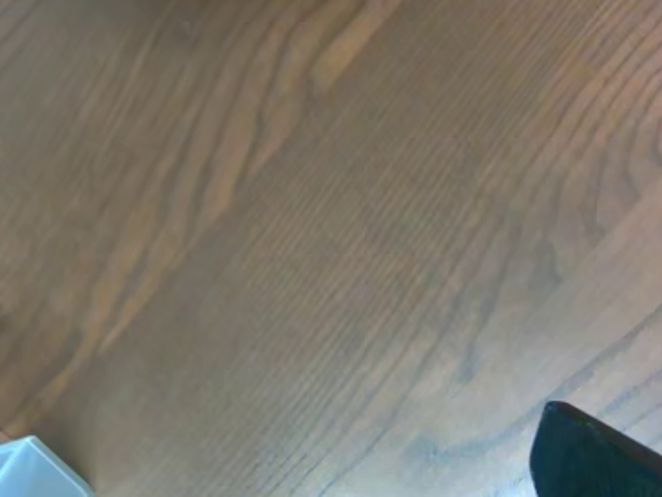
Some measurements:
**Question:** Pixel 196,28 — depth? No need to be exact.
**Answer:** 0.38 m

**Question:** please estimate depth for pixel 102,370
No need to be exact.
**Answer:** 0.38 m

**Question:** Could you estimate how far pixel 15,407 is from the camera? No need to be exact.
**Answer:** 0.38 m

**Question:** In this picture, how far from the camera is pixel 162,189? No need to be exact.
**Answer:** 0.38 m

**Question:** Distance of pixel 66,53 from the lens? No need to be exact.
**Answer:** 0.39 m

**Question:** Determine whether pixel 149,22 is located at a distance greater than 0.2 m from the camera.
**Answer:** yes

